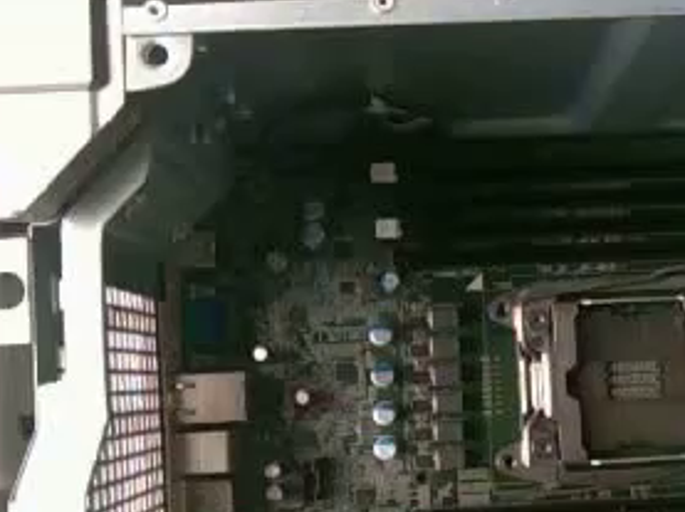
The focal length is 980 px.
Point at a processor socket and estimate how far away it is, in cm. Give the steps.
Pixel: (634, 364)
Edges: (620, 280), (633, 470)
Apparent size = √((633 − 620)² + (470 − 280)²) = 190 px
True size ≈ 7.0 cm
Depth = focal length × true size ÷ apparent size = 980 × 7.0 ÷ 190 = 36.1 cm
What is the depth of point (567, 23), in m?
0.252
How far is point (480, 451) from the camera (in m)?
0.362
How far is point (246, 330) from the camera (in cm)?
36.1
